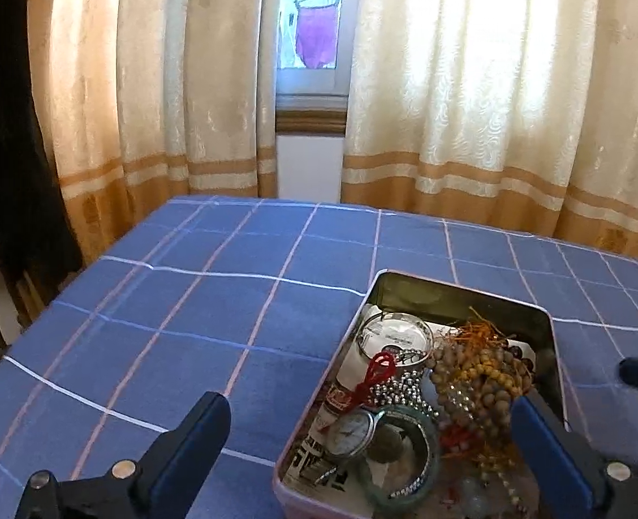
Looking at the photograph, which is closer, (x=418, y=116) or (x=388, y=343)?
(x=388, y=343)

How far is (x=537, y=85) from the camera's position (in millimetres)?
624

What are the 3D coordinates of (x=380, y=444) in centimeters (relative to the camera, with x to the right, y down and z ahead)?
(3.6, 11.3, 19.1)

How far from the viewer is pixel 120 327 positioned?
283mm

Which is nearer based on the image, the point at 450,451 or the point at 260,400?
the point at 450,451

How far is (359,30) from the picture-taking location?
61.3 cm

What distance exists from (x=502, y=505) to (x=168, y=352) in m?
0.266

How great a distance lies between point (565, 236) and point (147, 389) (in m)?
0.953

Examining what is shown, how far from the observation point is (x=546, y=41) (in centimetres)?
55.7

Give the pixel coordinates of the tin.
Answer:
[366,515]

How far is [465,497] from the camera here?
15.3 cm

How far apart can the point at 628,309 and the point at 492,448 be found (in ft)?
1.071

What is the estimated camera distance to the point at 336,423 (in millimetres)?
192

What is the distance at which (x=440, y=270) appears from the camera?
367 millimetres

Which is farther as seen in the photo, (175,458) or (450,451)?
(450,451)

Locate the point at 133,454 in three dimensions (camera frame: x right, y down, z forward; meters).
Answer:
(-0.128, 0.121, 0.179)

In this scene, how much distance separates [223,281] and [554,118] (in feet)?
2.610

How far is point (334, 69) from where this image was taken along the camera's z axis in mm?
824
